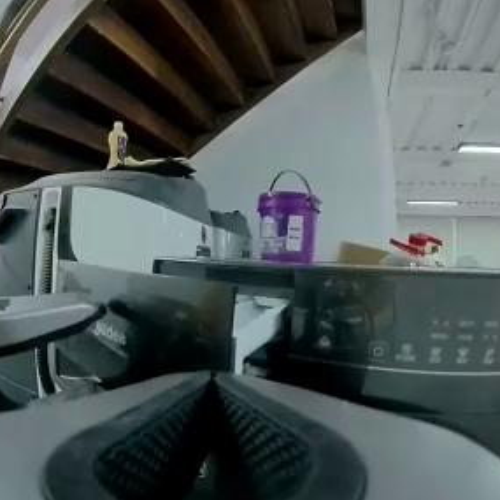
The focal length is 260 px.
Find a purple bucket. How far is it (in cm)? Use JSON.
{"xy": [290, 214], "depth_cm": 62.2}
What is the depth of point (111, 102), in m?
1.272
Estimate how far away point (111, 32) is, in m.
0.940
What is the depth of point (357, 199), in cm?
153.8
